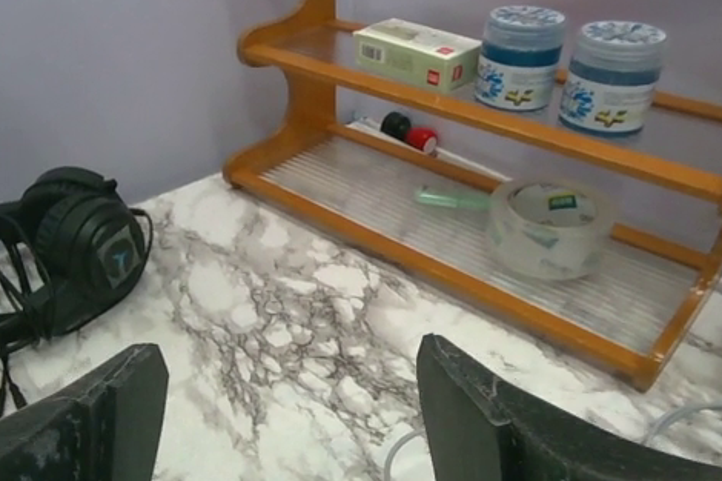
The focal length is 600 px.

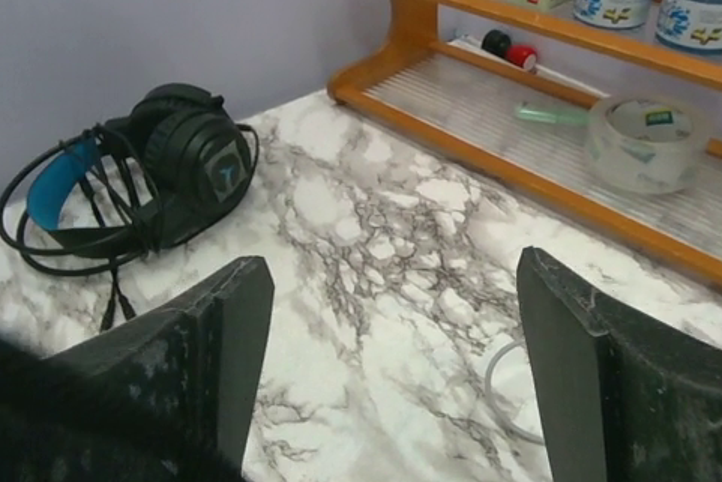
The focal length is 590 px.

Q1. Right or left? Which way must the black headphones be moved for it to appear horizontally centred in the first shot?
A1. right

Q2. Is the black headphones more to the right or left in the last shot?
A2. left

